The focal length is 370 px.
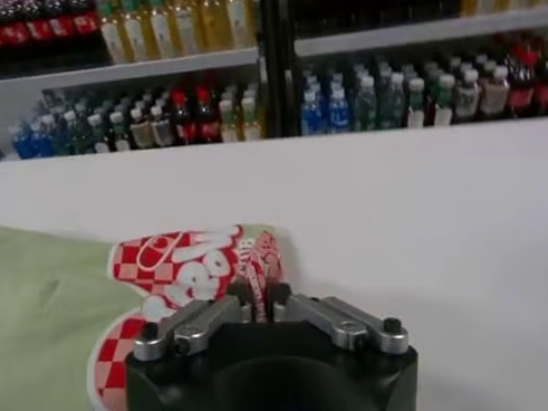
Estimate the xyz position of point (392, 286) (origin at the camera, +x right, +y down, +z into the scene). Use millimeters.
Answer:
(74, 51, 237)

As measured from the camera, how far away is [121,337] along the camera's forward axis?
24.2 cm

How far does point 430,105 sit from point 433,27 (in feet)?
0.719

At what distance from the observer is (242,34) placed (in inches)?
39.52

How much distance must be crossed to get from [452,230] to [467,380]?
0.371 ft

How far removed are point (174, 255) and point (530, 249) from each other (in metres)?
0.239

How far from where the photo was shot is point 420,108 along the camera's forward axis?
109.3 cm

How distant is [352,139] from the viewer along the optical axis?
1.263 feet

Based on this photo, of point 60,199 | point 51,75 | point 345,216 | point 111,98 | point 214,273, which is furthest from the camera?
point 111,98

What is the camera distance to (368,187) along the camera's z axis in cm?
32.1

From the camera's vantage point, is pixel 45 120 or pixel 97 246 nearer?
pixel 97 246

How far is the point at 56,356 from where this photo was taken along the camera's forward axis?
0.212 meters

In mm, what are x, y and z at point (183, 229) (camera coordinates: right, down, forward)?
(-75, 20, 300)

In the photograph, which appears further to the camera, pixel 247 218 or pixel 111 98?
pixel 111 98

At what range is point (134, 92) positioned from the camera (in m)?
1.318

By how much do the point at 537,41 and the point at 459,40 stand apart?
7.92 inches

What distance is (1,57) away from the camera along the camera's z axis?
3.494 feet

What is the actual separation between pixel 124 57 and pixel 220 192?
0.909 m

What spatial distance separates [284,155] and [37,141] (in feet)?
3.769

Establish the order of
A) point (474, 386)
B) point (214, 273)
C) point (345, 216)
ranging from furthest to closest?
point (345, 216) → point (214, 273) → point (474, 386)

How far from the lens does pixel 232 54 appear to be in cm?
100.4

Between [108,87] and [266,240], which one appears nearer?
[266,240]

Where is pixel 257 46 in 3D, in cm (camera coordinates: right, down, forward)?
(-4.7, -43.1, 100.6)
